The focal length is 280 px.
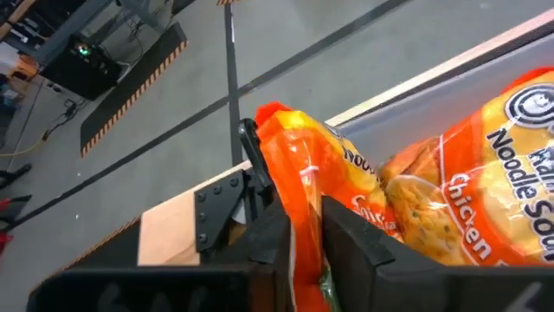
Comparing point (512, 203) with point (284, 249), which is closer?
point (284, 249)

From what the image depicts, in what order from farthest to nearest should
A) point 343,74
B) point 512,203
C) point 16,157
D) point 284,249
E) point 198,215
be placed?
point 16,157
point 343,74
point 198,215
point 512,203
point 284,249

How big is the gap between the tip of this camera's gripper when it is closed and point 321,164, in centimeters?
2.0

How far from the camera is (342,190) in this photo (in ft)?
0.42

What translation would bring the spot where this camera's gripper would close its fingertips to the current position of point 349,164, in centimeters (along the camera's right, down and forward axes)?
(2.3, -1.6, 2.2)

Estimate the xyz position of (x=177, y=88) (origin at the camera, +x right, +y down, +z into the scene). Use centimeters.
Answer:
(-80.6, -54.9, 219.9)

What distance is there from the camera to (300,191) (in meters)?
0.10

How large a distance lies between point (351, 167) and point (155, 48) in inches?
120.93

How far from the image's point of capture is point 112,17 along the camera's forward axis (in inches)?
117.64

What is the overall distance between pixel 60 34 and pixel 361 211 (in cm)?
350.8

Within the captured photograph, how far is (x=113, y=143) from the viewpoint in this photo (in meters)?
2.45

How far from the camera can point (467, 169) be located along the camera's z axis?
0.14 meters

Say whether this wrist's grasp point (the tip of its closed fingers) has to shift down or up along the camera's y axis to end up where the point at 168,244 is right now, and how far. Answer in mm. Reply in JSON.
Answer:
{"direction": "down", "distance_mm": 74}

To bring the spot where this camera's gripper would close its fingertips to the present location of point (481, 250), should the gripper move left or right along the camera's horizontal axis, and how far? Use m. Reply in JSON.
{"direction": "right", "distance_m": 0.076}

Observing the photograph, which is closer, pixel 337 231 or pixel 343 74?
pixel 337 231

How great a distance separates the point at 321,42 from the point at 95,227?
2.07 metres

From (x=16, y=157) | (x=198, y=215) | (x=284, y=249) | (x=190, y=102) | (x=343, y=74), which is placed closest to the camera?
(x=284, y=249)

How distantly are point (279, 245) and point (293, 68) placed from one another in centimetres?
159.0

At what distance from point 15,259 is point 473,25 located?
3.97m

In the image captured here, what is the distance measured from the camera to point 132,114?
245.1 cm

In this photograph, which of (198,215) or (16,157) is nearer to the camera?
(198,215)

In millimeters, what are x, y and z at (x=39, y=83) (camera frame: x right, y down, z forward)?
(-3836, -1197, 4431)

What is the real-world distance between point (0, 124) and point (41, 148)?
137.1 centimetres

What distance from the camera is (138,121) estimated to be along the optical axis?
92.19 inches

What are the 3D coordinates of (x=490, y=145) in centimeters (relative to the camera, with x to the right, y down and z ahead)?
(10.1, -0.6, 13.3)

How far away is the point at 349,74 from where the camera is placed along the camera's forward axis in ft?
4.40

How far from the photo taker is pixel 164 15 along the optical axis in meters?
2.90
